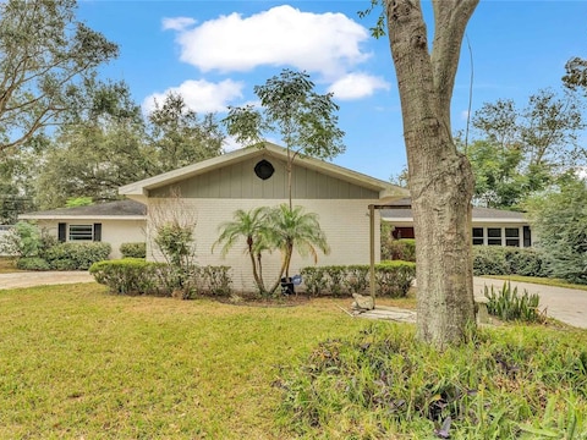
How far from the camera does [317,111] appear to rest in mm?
9773

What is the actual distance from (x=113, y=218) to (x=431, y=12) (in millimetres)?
15959

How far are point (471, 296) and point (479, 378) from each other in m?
0.87

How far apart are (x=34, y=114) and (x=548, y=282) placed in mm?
22624

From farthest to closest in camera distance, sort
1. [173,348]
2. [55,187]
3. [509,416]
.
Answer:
[55,187] > [173,348] > [509,416]

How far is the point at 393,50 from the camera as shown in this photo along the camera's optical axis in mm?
3833

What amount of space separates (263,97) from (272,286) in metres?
5.37

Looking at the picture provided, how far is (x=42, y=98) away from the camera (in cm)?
1491

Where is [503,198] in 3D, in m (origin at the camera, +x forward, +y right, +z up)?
(25.45, 14.21, 1.47)

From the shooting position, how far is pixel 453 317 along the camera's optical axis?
11.4 ft

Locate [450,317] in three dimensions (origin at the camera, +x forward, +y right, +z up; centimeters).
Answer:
(348, 147, -92)

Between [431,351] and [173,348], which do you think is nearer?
[431,351]

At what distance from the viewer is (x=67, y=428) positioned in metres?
2.86

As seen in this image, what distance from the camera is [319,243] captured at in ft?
29.5

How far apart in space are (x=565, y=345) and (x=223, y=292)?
731 centimetres

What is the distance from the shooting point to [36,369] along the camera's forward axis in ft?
12.8

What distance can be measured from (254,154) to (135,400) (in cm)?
758

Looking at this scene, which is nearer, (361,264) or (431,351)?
(431,351)

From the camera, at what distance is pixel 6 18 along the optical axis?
43.0ft

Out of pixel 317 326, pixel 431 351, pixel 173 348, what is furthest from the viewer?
pixel 317 326

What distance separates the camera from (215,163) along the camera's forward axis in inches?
378

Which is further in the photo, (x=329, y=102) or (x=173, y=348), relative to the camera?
(x=329, y=102)

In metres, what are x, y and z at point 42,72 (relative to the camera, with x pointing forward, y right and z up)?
(14.37, -11.01, 6.45)
